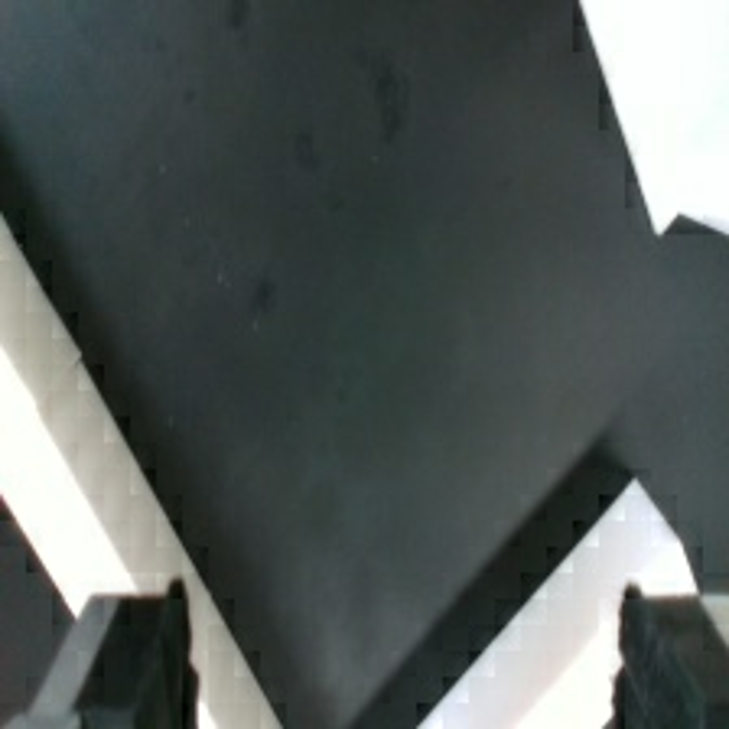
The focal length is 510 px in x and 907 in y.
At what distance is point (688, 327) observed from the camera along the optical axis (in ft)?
0.649

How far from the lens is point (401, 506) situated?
20.4cm

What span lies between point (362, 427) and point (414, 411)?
0.020 m

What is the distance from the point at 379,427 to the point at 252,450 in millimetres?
49

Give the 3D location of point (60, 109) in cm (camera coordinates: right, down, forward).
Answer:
(-10.4, -4.7, 17.3)

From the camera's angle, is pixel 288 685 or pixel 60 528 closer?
pixel 60 528

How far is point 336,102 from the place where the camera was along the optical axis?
177 mm

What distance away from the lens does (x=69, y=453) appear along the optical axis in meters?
0.166

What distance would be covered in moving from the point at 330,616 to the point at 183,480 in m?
0.065

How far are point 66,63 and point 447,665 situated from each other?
190 mm

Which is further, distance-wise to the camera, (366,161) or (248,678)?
(248,678)

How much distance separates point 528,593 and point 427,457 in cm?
5.6

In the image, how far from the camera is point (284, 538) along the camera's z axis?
0.203 m

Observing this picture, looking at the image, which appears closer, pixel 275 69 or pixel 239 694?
pixel 275 69

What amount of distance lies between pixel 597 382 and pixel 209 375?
5.81 inches

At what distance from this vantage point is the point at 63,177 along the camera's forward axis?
0.176 metres

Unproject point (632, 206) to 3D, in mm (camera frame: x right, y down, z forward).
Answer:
(96, -31, 189)

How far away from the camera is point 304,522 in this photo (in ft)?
0.664

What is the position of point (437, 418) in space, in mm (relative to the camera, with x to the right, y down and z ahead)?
(26, 13, 198)

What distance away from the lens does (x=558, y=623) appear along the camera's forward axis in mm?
204

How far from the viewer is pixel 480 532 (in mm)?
207
